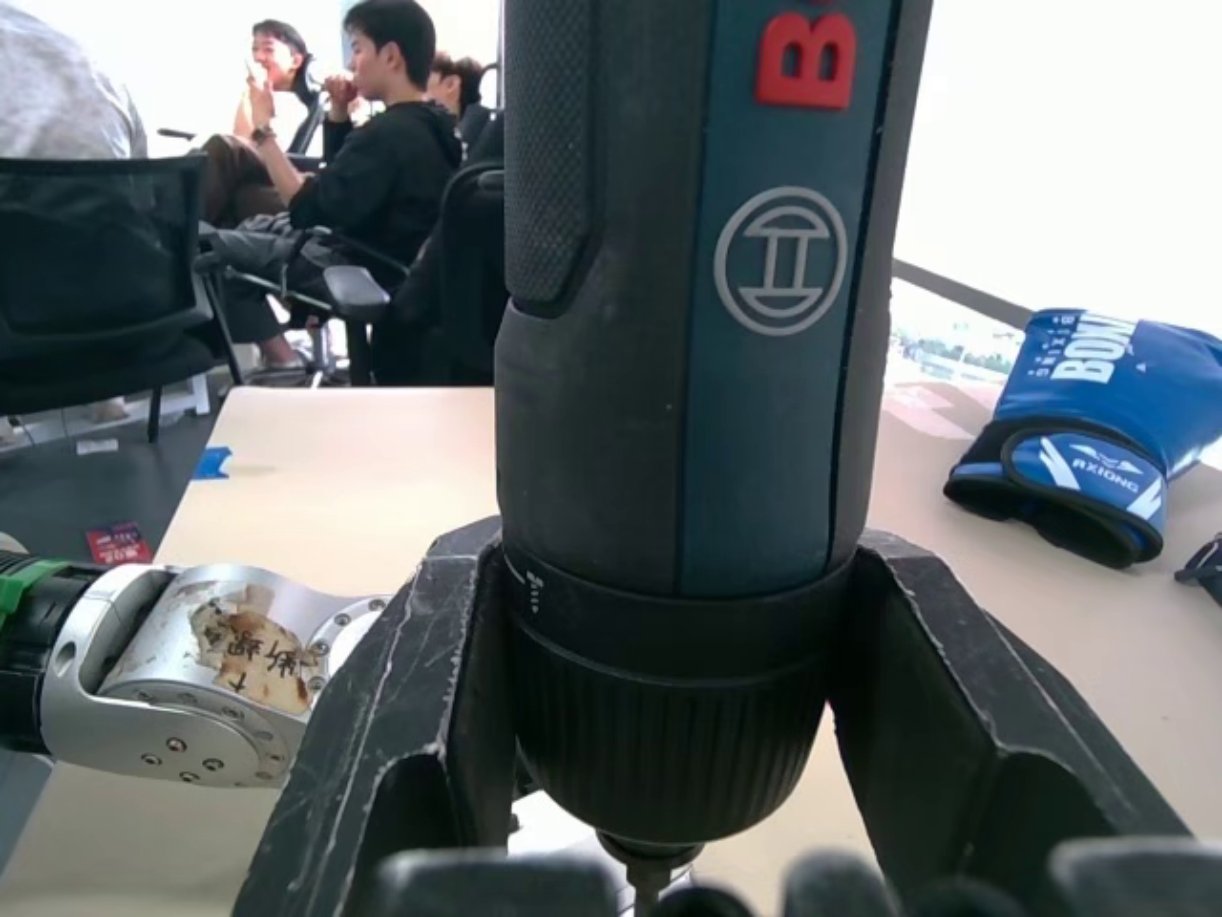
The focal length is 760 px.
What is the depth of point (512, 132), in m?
0.065
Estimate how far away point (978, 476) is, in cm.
51.6
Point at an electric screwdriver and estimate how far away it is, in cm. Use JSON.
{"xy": [701, 211], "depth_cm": 5.9}
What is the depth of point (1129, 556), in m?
0.474
